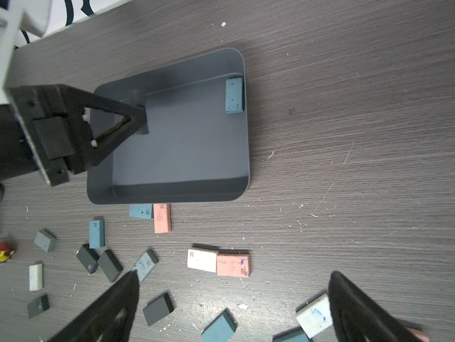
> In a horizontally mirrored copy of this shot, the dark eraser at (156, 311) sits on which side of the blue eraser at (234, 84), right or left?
Right.
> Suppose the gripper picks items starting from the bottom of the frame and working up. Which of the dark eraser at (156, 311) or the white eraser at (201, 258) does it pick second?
The white eraser.
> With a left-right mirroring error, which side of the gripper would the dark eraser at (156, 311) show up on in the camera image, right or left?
Right.
